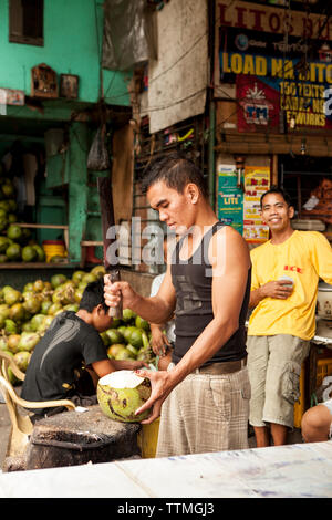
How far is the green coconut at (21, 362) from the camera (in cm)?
542.2
